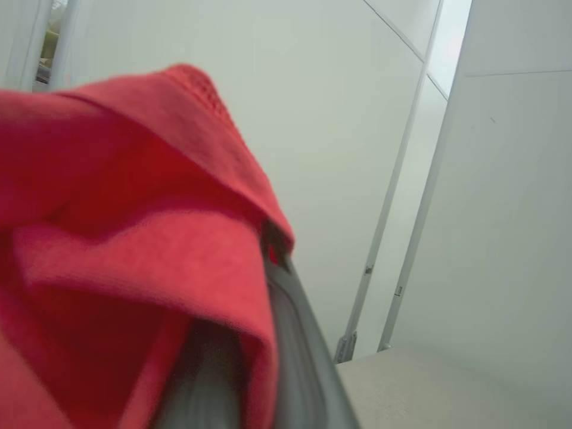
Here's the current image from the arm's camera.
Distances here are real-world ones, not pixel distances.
The distance separating the spot at pixel <507, 313> and the spot at pixel <207, 38> is roughly 95.7 centimetres.
The camera's distance to the spot at pixel <207, 38> comes out to 53.4 centimetres.
Looking at the spot at pixel <446, 391> and the spot at pixel <554, 40>, the one further back is the spot at pixel <554, 40>.
